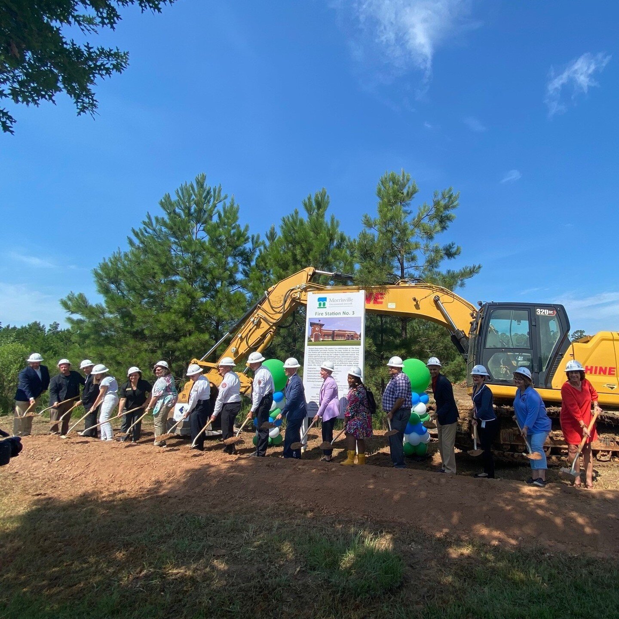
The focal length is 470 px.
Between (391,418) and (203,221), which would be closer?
(391,418)

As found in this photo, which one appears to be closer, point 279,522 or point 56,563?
point 56,563

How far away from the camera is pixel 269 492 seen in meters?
5.80

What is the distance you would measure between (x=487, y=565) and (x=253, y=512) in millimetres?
2488

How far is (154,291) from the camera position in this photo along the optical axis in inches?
554

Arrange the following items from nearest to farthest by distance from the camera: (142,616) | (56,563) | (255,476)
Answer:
(142,616) → (56,563) → (255,476)

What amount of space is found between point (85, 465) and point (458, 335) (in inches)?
265

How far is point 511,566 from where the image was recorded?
154 inches

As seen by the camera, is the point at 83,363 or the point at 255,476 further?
the point at 83,363

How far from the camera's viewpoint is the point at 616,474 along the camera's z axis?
7543mm

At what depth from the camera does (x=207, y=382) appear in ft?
28.1

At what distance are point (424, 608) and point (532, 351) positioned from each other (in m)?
5.52

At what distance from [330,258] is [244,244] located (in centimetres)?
301

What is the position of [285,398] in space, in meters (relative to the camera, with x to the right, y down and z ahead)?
(-0.45, 1.66, 8.79)

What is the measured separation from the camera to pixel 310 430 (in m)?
11.5

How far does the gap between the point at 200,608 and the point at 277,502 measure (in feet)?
7.50

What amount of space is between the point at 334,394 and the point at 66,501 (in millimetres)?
4069

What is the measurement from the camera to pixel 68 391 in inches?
392

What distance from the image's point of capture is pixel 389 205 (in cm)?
1281

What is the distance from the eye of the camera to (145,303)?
46.2ft

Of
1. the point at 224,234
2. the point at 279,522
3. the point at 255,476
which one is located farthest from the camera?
the point at 224,234

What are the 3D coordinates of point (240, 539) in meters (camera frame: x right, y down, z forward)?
(-0.65, 2.15, 4.40)

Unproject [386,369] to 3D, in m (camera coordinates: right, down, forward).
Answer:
(1.91, 1.49, 11.73)
